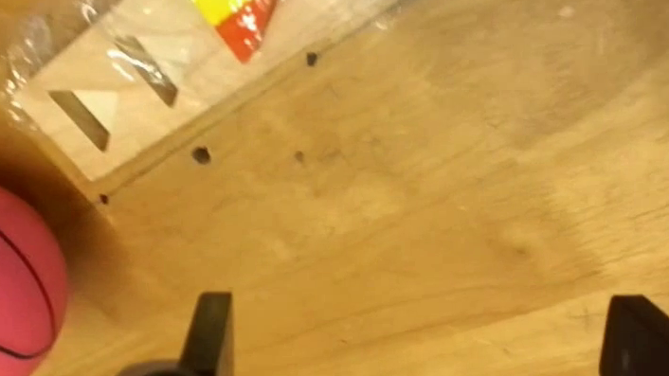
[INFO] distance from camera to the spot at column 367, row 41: 0.269 metres.
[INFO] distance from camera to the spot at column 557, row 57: 0.254 metres.
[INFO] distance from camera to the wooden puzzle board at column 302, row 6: 0.250 metres.
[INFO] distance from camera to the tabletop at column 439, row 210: 0.306 metres.
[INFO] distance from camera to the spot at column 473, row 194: 0.296 metres.
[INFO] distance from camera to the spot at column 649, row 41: 0.243 metres.
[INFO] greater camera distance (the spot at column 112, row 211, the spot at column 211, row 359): The spot at column 112, row 211.
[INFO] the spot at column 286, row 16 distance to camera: 0.253 metres.
